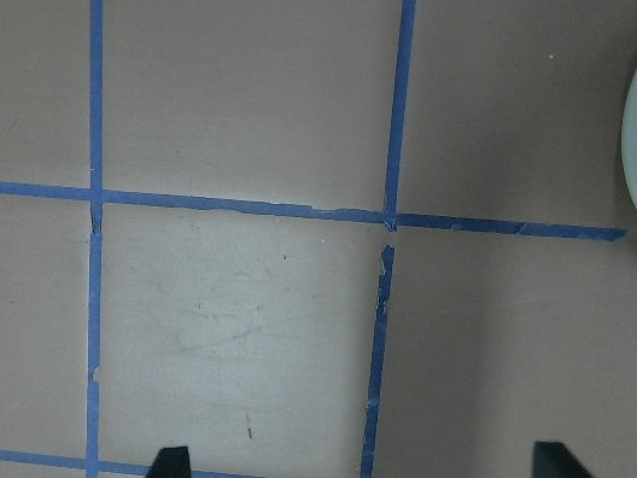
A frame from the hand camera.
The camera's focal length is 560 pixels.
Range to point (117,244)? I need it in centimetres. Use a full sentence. Looking through the camera, point (117,244) is about 46.1 cm away.
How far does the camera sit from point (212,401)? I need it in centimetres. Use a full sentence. Seen from the camera, point (212,401) lies at a depth of 47.6 cm.
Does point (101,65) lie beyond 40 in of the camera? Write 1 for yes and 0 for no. 0
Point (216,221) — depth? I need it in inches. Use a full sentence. Point (216,221) has a depth from the camera of 17.9 in.
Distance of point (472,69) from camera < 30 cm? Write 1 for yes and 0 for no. 0
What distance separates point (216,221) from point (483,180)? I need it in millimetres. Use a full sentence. The vector from point (216,221) to point (483,180) has a length of 215 mm.
